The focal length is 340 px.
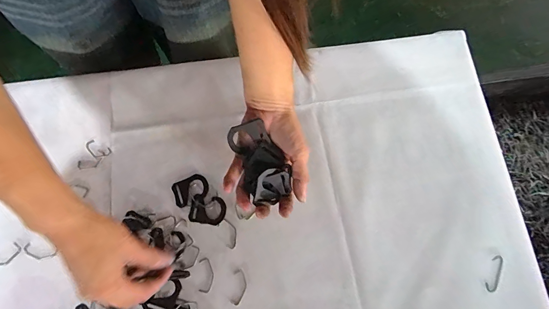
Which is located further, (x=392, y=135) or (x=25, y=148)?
(x=392, y=135)

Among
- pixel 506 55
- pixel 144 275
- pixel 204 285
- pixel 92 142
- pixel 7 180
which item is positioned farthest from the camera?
pixel 506 55

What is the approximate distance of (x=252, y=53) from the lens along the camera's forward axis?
1.095 feet

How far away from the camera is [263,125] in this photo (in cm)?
37.0

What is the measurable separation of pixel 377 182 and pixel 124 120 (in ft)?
1.121

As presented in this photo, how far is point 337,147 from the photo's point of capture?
43.7 centimetres

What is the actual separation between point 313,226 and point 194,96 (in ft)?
0.766

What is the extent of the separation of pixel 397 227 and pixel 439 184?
7.5cm

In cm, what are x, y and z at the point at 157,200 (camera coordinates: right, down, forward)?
(-14.7, 5.8, 42.2)

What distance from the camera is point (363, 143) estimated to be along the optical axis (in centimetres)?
43.6

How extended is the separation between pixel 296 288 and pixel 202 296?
11.0 centimetres

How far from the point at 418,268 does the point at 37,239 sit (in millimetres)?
461

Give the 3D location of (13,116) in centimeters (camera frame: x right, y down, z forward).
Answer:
(-20.9, -3.0, 26.8)

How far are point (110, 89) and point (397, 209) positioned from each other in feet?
1.346

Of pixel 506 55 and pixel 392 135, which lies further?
pixel 506 55

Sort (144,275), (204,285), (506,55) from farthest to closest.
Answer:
(506,55)
(204,285)
(144,275)

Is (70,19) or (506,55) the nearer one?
(70,19)

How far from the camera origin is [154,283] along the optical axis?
339 mm

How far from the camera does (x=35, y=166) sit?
268 millimetres

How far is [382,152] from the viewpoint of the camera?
0.432 meters

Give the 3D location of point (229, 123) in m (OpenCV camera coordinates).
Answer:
(-0.059, -0.041, 0.441)

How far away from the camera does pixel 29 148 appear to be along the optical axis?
0.271 m

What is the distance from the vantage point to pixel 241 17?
0.322m
